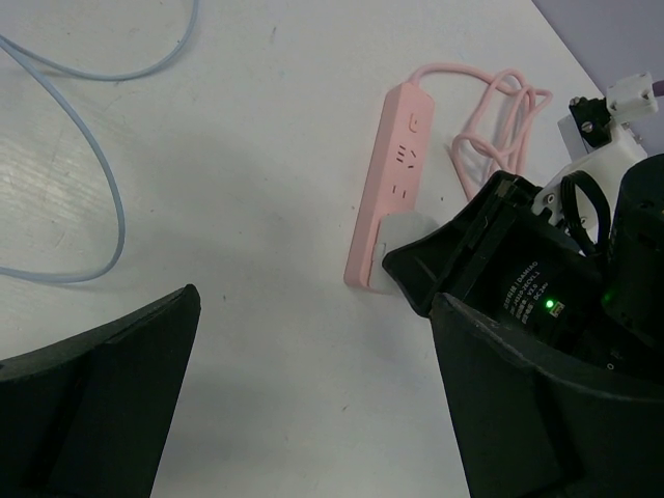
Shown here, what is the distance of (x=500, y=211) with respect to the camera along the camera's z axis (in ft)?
0.743

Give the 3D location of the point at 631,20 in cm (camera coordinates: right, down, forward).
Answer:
(41.2, -31.7, 55.2)

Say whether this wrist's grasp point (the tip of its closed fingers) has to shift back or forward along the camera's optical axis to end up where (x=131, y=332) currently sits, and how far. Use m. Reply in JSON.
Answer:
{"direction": "back", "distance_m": 0.048}

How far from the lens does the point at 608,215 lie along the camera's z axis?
0.710 ft

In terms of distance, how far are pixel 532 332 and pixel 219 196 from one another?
22.8 cm

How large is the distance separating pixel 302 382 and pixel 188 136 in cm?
21.4

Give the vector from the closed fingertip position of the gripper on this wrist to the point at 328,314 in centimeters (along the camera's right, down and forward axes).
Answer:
(0.4, 3.8, 20.6)

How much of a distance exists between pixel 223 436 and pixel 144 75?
0.266 meters

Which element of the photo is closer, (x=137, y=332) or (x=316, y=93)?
(x=137, y=332)

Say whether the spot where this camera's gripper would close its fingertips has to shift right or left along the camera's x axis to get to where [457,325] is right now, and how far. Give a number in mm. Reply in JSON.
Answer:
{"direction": "right", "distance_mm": 43}

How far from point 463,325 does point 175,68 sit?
0.279 meters

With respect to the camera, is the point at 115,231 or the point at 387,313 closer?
the point at 115,231

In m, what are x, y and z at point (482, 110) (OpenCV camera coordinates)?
(0.180, -0.167, 0.478)

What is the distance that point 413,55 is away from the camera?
0.427 metres

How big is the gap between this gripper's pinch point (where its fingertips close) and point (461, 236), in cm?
14.1

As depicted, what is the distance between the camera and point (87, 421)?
83mm

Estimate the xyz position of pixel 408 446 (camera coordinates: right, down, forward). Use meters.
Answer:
(0.077, 0.193, 0.399)

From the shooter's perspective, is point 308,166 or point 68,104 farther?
point 308,166

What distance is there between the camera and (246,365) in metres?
0.312

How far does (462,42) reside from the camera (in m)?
0.473

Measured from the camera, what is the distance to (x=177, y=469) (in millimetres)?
281

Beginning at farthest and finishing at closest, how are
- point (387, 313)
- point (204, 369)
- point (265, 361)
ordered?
point (387, 313)
point (265, 361)
point (204, 369)

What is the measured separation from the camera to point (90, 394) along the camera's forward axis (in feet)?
0.276

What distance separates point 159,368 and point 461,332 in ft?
0.287

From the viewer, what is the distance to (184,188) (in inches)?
11.52

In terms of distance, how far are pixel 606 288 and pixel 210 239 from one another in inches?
9.66

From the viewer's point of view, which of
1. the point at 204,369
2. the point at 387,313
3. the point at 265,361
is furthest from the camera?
the point at 387,313
